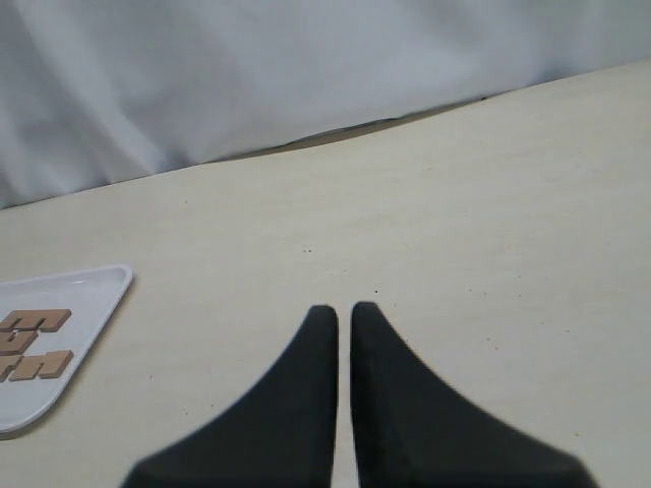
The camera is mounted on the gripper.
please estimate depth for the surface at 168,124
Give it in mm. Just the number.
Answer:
721
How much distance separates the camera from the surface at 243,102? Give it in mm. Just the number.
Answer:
682
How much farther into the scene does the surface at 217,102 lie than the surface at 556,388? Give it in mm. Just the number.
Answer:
385
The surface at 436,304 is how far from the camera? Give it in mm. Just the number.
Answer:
386
